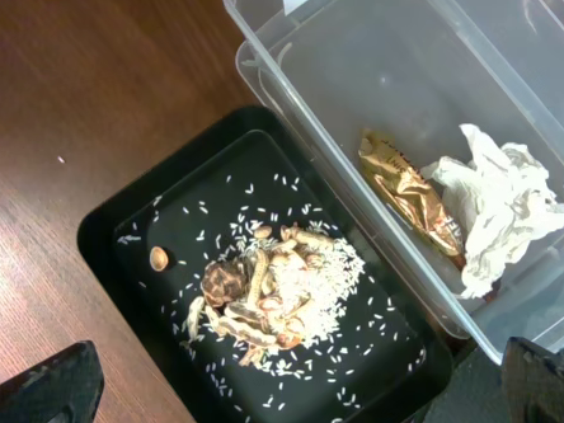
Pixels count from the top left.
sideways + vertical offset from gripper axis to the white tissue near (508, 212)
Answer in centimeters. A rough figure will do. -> right 15cm and down 6cm
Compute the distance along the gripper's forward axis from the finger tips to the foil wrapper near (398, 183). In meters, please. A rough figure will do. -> 0.24m
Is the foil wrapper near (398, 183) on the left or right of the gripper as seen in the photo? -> right
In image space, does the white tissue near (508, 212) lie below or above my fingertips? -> above
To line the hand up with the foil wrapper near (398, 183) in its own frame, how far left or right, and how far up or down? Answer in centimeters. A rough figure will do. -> right 8cm and down 5cm
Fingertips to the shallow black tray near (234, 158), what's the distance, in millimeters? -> 286mm
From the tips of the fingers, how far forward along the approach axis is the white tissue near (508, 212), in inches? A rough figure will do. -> 8in
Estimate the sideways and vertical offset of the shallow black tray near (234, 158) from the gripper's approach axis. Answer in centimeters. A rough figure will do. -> left 6cm and down 4cm
